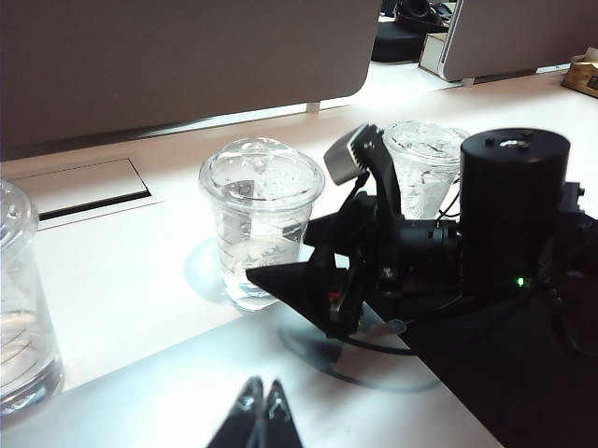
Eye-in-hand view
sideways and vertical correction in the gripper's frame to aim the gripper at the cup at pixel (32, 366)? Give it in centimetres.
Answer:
Move 15.9 centimetres left and 12.2 centimetres down.
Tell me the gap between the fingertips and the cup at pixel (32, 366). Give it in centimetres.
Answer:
It measures 23.3 centimetres.
